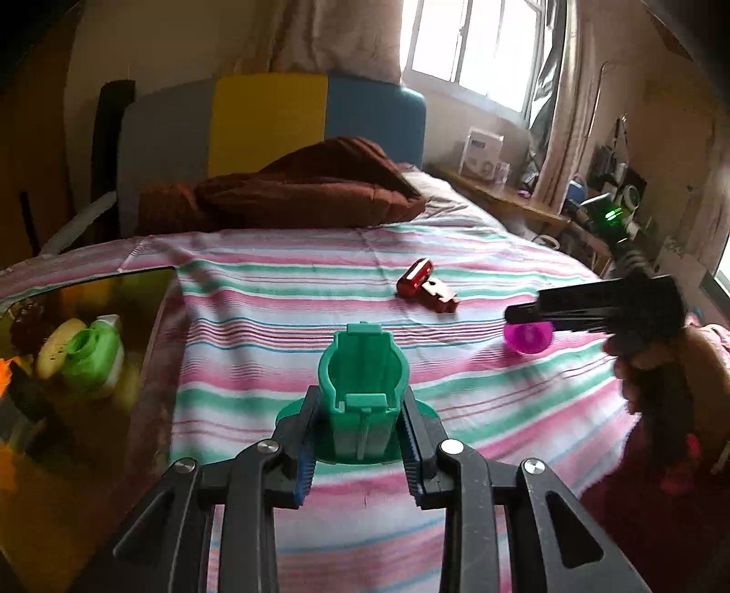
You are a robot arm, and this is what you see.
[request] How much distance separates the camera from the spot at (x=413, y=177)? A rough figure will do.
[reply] around 0.71 m
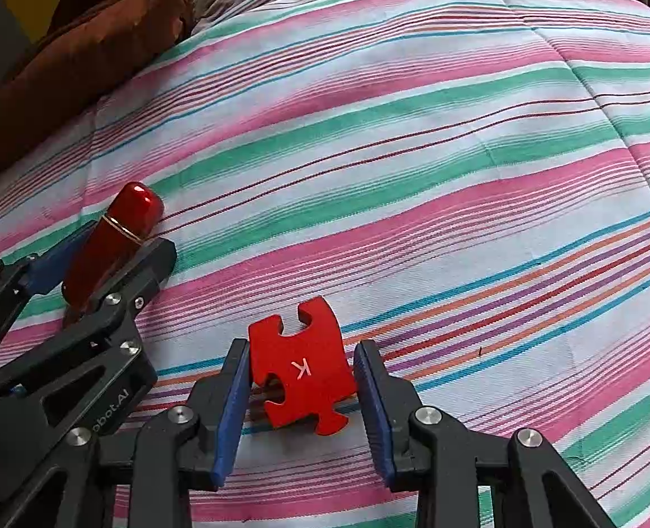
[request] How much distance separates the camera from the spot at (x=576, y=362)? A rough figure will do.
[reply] around 0.11 m
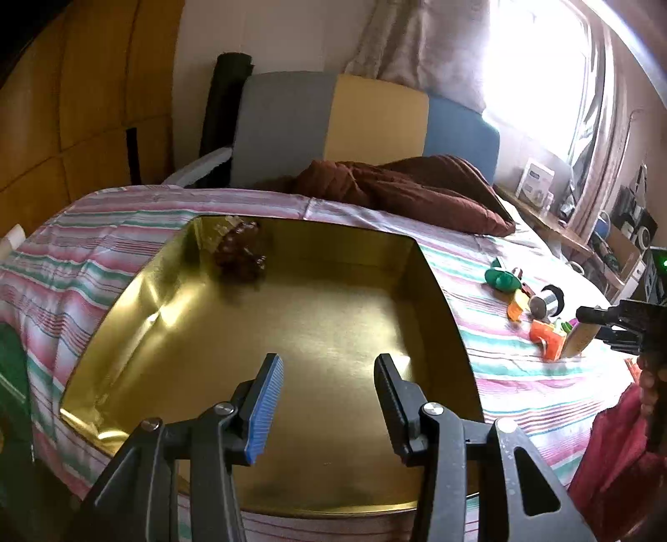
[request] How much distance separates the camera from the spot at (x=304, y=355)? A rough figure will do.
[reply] around 0.21 m
